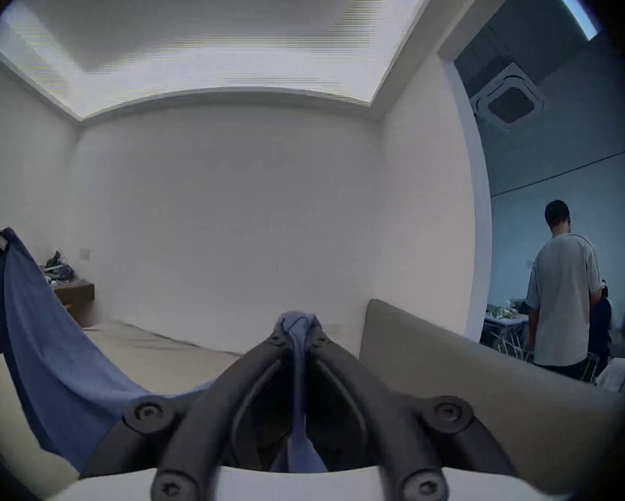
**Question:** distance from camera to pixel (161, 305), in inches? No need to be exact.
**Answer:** around 49 inches

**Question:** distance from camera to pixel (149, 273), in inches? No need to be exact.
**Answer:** around 48 inches

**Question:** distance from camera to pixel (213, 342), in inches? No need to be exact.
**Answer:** around 50 inches

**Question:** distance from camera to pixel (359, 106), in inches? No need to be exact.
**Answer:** around 52 inches

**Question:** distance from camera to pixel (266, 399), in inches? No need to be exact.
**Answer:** around 3 inches

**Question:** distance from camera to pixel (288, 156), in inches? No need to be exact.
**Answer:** around 54 inches

